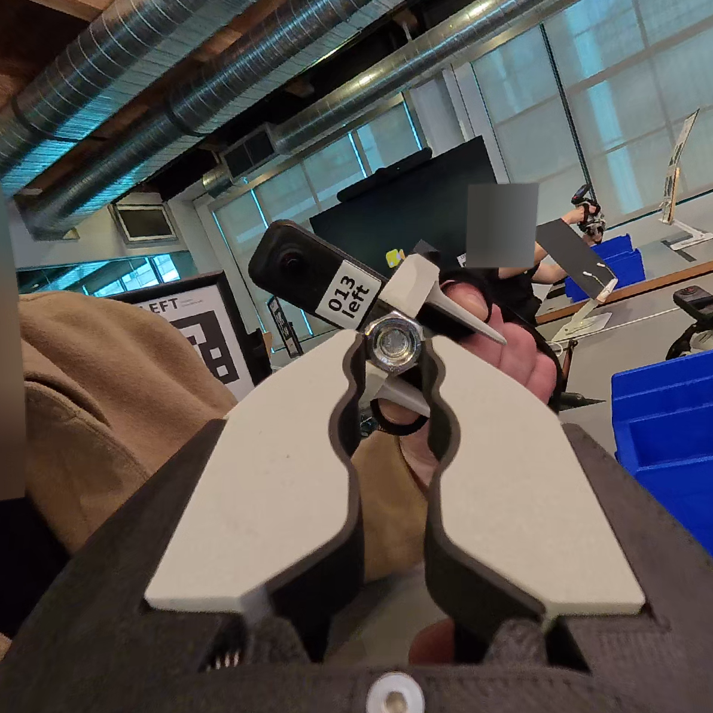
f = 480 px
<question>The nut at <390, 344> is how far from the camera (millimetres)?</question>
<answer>144 mm, roughly.</answer>
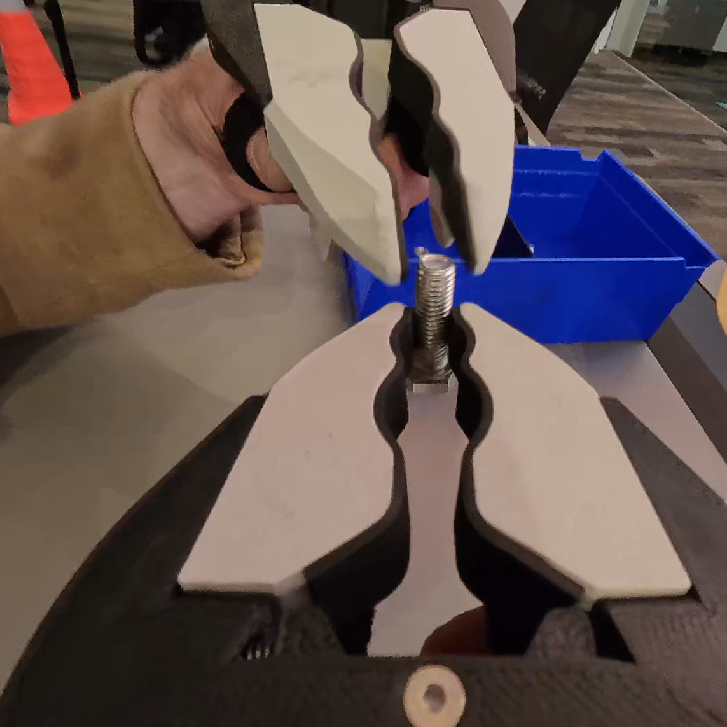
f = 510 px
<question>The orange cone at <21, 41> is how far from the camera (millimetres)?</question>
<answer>2266 mm, roughly.</answer>
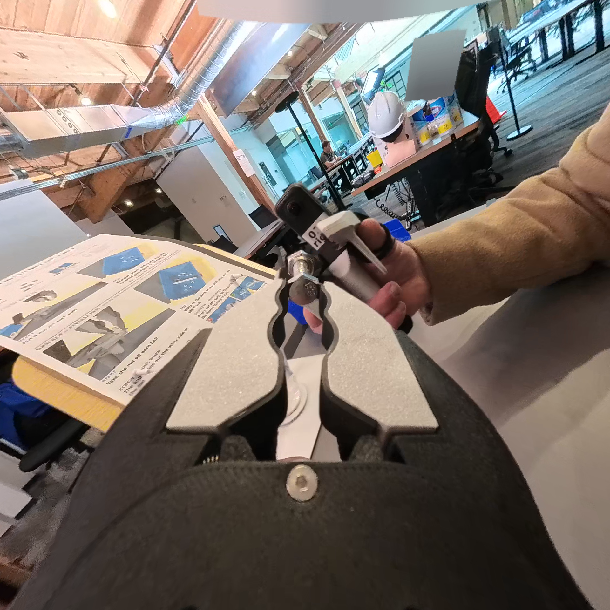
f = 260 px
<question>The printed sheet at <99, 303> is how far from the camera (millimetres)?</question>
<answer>372 mm, roughly.</answer>
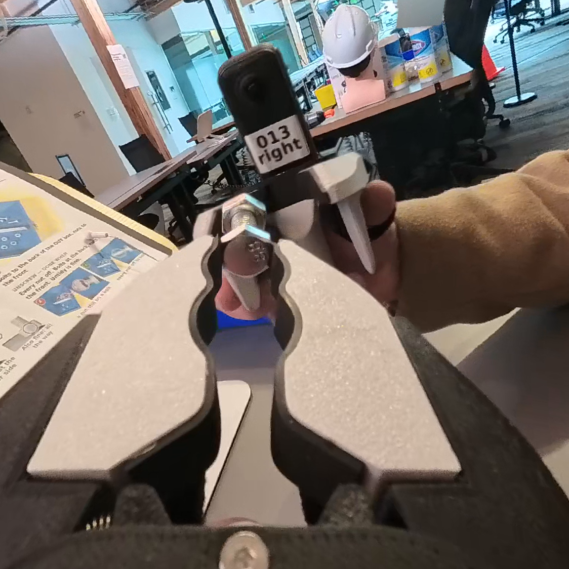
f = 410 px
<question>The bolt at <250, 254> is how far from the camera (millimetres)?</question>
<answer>137 mm, roughly.</answer>
